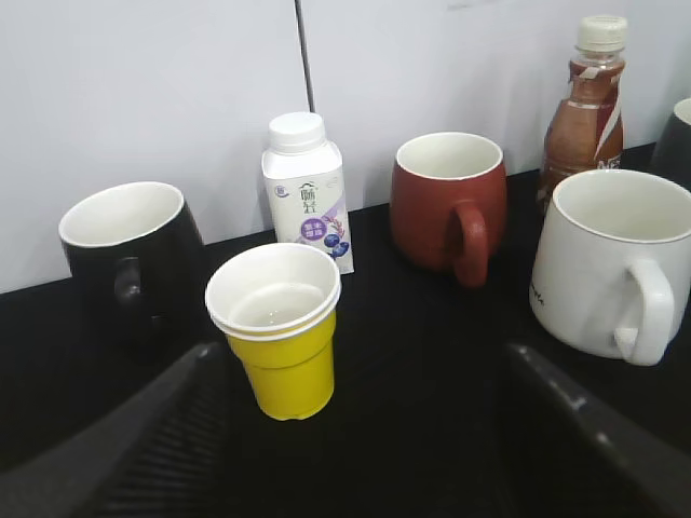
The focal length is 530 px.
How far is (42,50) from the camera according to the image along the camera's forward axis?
346 millimetres

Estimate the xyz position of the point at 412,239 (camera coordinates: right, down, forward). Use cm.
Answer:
(5.0, -0.2, 39.0)

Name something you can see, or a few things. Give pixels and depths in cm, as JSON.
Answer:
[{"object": "yellow cup", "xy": [279, 329], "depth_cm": 25.1}]

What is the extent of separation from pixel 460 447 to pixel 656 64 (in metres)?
0.43

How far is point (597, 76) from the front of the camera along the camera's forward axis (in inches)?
14.50

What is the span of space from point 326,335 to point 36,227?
0.877 feet

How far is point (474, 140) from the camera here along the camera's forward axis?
0.41 metres

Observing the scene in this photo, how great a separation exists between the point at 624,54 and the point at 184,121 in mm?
397

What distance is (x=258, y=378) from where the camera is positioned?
0.920ft

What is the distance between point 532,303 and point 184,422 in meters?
0.30

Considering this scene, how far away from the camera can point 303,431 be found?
29.4 centimetres

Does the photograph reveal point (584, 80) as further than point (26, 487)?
Yes

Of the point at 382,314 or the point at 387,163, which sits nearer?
the point at 382,314

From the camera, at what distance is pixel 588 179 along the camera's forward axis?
33.5 cm

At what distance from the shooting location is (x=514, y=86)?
0.47 meters

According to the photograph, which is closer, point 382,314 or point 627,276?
point 627,276

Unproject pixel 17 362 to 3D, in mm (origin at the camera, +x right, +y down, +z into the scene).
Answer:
(-220, 81, 359)

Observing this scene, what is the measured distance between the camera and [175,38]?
365mm
